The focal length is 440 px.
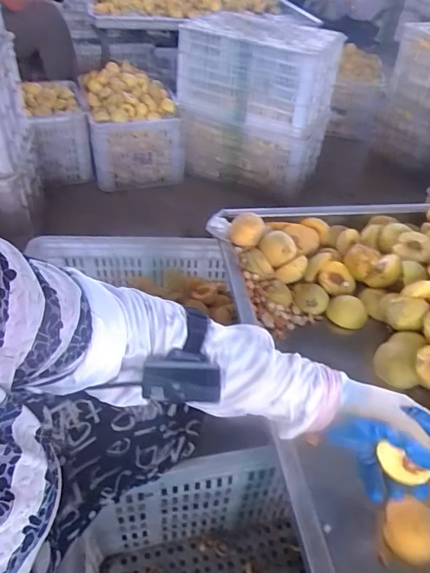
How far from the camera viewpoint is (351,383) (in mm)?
442

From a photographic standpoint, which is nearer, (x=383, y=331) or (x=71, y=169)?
(x=383, y=331)

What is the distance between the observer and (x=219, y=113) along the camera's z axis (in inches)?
63.80

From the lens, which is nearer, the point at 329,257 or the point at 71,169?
the point at 329,257

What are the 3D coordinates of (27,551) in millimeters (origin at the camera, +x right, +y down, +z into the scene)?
(-129, 182, 303)

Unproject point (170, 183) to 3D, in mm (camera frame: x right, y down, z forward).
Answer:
(-176, -408, 1741)

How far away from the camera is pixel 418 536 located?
0.454 metres

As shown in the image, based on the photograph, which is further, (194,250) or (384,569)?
(194,250)

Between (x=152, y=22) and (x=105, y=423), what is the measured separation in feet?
6.683

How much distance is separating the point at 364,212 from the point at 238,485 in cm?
55.8

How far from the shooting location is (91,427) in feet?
1.818

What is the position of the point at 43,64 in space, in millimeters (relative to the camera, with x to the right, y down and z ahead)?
(-848, -1096, 2172)

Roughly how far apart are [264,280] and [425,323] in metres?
0.244

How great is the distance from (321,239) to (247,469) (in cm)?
42.0

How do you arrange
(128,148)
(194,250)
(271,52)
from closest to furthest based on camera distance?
(194,250), (271,52), (128,148)

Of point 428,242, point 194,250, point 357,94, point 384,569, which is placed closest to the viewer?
point 384,569

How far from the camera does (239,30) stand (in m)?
1.510

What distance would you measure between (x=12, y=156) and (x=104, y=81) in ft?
2.206

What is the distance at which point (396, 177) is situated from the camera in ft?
6.621

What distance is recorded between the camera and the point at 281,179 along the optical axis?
1.664 metres

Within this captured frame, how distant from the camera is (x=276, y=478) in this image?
0.725 metres

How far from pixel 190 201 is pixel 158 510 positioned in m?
1.177

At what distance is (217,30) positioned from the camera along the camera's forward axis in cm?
151.8
